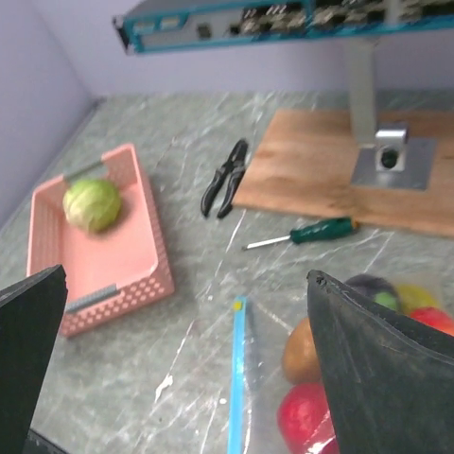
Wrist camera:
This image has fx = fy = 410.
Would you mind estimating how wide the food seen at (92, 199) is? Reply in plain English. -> Something like 9.6 centimetres.
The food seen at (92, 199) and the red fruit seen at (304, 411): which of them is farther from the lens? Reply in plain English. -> The food is the farther one.
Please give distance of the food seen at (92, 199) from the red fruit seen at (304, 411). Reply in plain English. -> Somewhere around 46.6 centimetres.
